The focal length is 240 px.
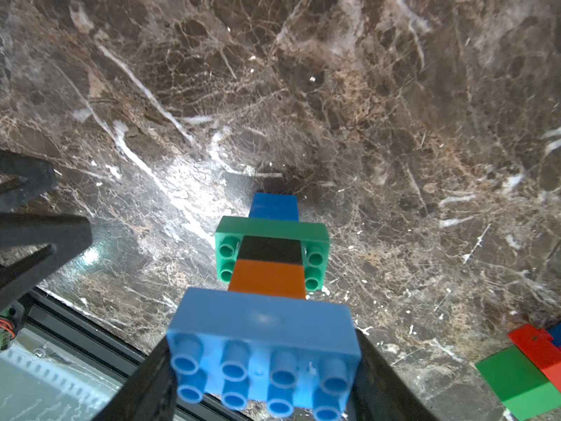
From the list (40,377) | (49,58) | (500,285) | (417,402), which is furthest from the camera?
(40,377)

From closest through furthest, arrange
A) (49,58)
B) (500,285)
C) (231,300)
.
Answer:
1. (231,300)
2. (49,58)
3. (500,285)

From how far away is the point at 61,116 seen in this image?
6.32 inches

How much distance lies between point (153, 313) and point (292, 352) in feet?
0.690

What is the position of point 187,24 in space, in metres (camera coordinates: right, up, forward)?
(-0.058, 0.108, 0.141)

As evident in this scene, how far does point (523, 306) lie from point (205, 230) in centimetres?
27.7

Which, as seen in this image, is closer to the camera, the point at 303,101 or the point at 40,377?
the point at 303,101

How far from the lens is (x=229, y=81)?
0.153m

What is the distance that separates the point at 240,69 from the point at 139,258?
0.563ft

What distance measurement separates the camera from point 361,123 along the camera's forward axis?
163 millimetres

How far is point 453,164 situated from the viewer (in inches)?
6.81

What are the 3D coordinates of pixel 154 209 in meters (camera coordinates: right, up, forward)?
(-0.105, 0.000, 0.188)

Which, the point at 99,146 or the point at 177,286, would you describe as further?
the point at 177,286

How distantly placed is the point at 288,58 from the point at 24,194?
173 millimetres

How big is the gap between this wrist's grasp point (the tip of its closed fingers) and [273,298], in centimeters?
2.0

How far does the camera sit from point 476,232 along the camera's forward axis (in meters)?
0.192

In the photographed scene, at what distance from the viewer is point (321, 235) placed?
0.430 feet

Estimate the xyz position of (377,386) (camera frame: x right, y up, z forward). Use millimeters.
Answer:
(27, -47, 69)

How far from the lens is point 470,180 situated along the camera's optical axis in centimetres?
17.8

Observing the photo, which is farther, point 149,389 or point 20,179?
point 20,179

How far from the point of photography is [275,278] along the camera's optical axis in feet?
0.336

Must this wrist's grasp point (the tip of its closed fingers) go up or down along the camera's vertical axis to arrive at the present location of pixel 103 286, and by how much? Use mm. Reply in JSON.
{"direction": "down", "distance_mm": 20}

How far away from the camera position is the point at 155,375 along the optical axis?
0.228ft

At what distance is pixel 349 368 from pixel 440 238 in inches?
6.20

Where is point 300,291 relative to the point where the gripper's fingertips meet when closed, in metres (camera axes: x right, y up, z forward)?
(0.015, 0.019, 0.002)

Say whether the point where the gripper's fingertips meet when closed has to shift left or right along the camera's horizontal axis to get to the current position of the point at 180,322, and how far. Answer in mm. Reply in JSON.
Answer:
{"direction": "left", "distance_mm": 28}

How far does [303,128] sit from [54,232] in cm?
14.7
